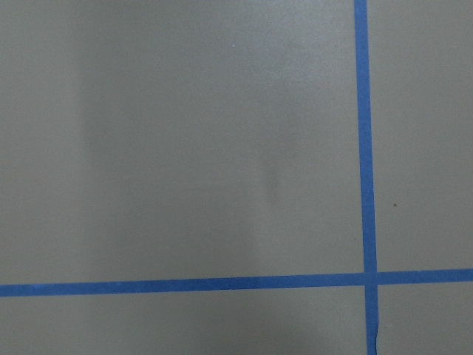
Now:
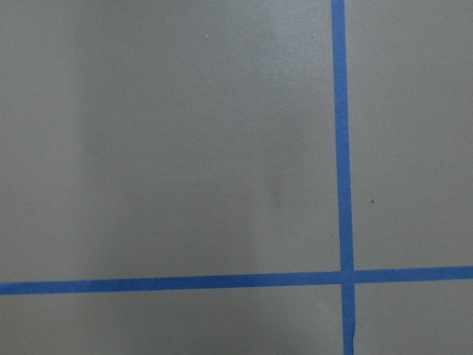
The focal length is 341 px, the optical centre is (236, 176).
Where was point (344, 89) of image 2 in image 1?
[367, 96]
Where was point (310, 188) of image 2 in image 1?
[334, 193]
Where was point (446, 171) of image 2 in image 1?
[468, 175]
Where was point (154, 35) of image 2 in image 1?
[182, 46]
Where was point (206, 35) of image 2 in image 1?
[233, 45]
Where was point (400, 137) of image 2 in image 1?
[422, 142]
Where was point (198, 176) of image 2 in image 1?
[225, 181]
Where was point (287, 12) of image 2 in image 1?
[311, 22]
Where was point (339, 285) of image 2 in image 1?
[363, 287]
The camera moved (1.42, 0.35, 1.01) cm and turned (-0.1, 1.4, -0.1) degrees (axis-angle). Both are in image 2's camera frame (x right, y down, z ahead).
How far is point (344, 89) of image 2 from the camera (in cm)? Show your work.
Match in image 1: (367, 96)
Lens distortion: small
With the camera's turn undone = (367, 96) rotated by (0.1, -1.4, 0.1) degrees = (358, 96)
Disparity in x = 358 - 344 = 14 px
Pixels from centre = 358 - 236 = 122 px
Depth = (focal length * move right - pixels from centre * move ahead) / disparity = (341 * 1.42 - 122 * 1.01) / 14 = (484.22 - 123.22) / 14 = 361 / 14 = 25.8 cm
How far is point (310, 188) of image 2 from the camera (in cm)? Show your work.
Match in image 1: (334, 193)
Lens distortion: small
With the camera's turn undone = (334, 193) rotated by (0.1, -1.4, 0.1) degrees = (325, 192)
Disparity in x = 325 - 310 = 15 px
Pixels from centre = 325 - 236 = 89 px
Depth = (focal length * move right - pixels from centre * move ahead) / disparity = (341 * 1.42 - 89 * 1.01) / 15 = (484.22 - 89.89) / 15 = 394.33 / 15 = 26.3 cm
